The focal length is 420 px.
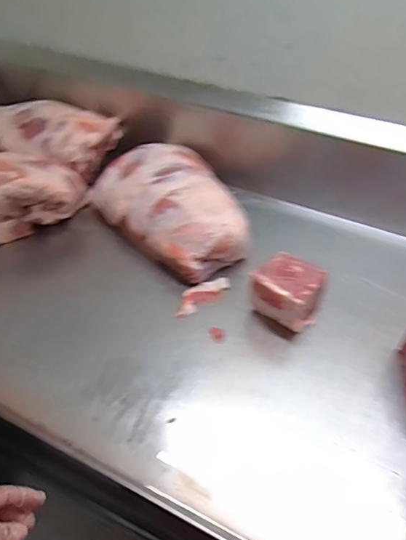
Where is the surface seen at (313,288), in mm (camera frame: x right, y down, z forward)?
(175, 31, 671)

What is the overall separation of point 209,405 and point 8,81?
103.6 centimetres

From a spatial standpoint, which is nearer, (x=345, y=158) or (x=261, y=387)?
(x=261, y=387)

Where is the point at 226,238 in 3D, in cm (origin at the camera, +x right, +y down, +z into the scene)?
(4.1, -5.5, 74.1)

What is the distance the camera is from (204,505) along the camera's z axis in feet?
1.709

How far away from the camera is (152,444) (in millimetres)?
569

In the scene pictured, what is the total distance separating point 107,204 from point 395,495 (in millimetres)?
691

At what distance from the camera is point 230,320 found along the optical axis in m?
0.721

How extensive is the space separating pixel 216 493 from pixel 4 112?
0.933 metres

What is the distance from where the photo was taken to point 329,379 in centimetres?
63.8

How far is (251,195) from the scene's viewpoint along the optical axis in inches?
36.86

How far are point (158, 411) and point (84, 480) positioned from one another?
0.849 meters

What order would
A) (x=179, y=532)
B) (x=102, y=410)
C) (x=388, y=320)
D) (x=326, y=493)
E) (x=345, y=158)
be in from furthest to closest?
1. (x=179, y=532)
2. (x=345, y=158)
3. (x=388, y=320)
4. (x=102, y=410)
5. (x=326, y=493)

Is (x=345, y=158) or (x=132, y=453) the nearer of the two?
(x=132, y=453)

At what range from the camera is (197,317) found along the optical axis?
72.4cm

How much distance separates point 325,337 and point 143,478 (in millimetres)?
364

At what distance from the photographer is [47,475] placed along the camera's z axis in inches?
49.01

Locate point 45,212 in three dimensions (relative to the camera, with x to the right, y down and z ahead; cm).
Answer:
(-31.8, -11.5, 85.8)

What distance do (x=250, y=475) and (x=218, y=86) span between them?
0.743m

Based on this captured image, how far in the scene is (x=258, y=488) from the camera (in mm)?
536

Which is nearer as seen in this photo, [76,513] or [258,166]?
[258,166]

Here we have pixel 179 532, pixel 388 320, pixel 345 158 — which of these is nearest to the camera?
pixel 388 320

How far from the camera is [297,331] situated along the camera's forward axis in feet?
2.300
